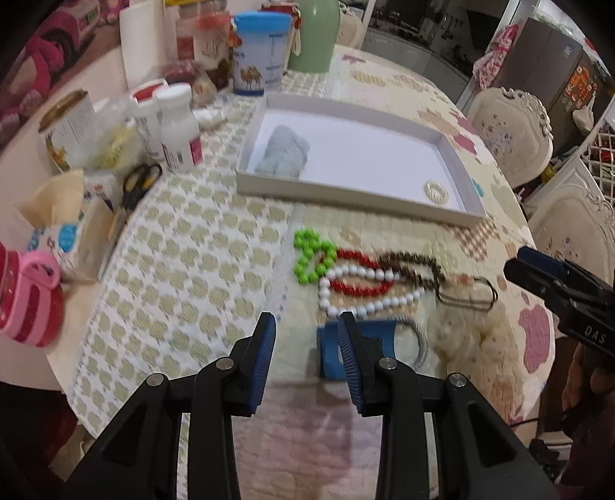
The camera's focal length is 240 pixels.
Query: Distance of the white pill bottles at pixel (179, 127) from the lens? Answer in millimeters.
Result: 205 mm
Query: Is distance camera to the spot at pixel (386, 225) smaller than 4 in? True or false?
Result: false
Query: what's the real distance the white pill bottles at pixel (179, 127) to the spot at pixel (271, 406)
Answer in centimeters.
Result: 29.2 cm
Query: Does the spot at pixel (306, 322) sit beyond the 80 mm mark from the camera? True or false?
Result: true
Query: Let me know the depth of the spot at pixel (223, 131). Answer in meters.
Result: 0.301 m
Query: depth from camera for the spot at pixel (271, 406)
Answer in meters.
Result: 0.166 m
